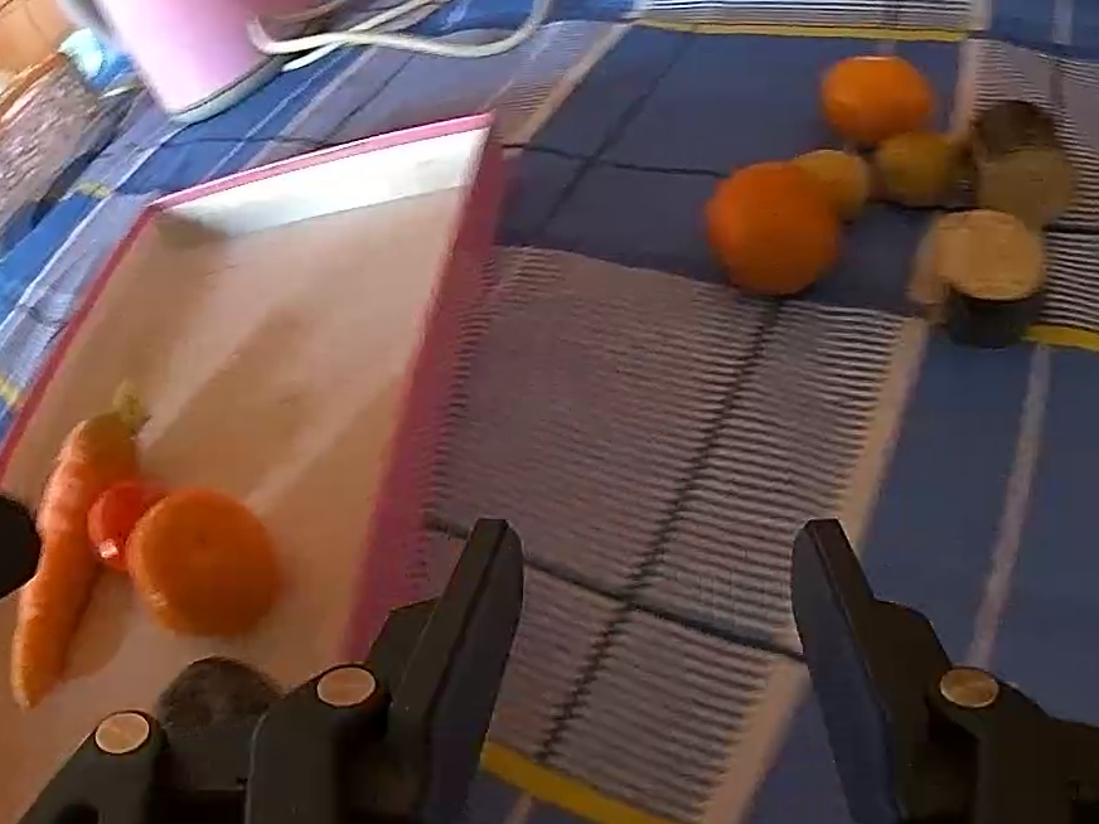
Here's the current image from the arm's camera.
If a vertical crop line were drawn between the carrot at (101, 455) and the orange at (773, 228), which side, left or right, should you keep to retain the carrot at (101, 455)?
Left.

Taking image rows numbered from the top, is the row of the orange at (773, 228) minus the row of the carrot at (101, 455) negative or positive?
Negative.

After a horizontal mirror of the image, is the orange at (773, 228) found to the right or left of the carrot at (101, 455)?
Left.

